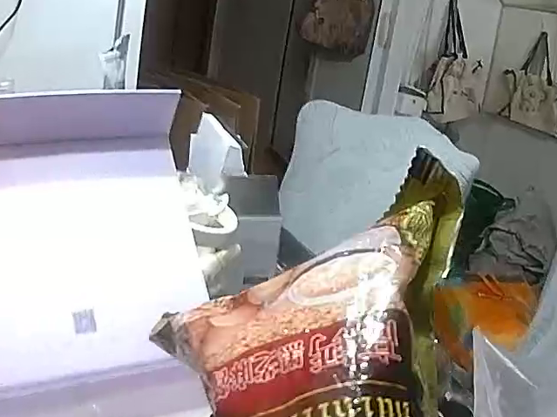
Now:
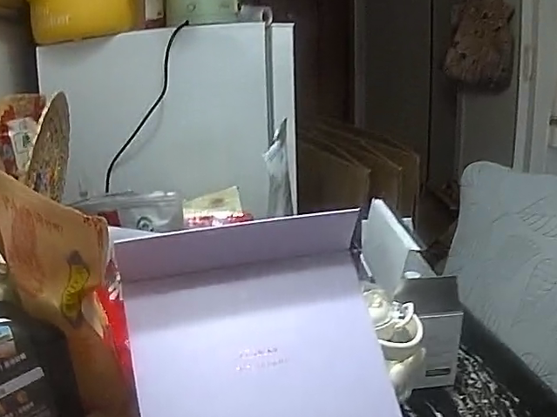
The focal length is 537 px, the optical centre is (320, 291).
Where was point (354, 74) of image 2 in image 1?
[211, 35]
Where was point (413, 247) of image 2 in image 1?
[235, 146]
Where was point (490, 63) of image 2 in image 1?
[347, 28]
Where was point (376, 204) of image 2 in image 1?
[207, 117]
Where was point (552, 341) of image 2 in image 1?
hidden
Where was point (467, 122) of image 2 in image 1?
[317, 84]
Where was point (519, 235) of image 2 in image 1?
[351, 169]
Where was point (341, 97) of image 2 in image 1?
[195, 57]
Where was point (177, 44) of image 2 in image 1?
out of view
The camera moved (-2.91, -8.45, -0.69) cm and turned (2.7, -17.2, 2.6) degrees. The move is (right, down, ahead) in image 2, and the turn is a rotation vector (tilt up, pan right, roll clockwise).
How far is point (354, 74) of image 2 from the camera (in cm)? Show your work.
Same point in image 1: (211, 35)
Lens distortion: too large to triangulate
Depth by eye ~ 384.0 cm
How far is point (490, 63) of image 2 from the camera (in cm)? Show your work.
Same point in image 1: (347, 28)
Lens distortion: too large to triangulate
Depth by eye ~ 209.4 cm
